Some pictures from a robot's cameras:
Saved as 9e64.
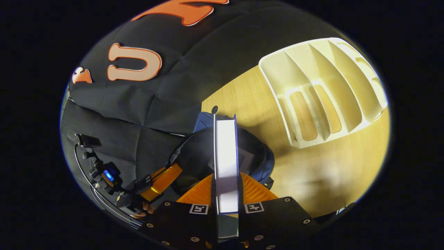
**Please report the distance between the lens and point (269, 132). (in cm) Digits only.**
38

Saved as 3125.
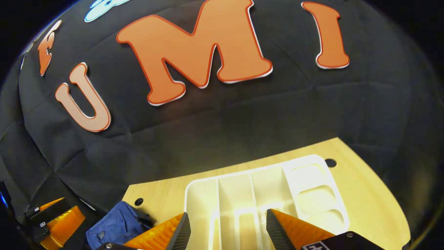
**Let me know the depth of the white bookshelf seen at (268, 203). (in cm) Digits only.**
38

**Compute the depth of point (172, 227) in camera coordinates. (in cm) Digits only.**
10

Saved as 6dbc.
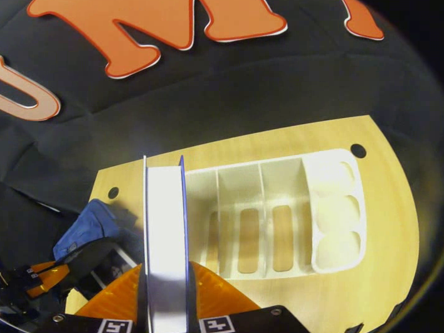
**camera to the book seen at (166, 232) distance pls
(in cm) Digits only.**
14

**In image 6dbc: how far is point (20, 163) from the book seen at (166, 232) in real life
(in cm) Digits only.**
78

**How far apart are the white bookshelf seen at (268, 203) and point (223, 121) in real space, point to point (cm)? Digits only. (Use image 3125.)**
31

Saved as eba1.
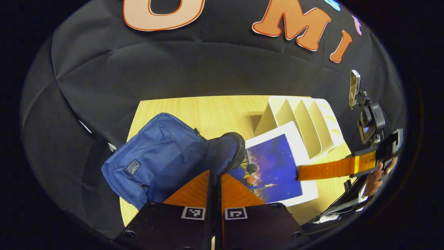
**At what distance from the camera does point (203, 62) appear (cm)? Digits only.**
44

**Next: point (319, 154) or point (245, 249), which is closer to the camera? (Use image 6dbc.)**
point (319, 154)

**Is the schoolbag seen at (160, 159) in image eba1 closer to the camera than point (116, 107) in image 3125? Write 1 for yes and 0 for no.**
1

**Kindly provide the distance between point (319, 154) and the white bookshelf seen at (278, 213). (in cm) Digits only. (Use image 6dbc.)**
20

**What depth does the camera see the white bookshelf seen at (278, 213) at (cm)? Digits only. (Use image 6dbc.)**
47

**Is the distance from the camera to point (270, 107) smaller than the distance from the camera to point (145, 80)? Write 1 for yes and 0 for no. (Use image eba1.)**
1

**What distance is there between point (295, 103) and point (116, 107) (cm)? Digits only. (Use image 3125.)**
56

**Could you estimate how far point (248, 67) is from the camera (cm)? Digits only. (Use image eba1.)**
48

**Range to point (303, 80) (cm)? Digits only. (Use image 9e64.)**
25

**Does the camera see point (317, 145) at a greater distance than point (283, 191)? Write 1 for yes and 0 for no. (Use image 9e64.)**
0

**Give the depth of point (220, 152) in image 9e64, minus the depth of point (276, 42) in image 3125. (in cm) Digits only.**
-17

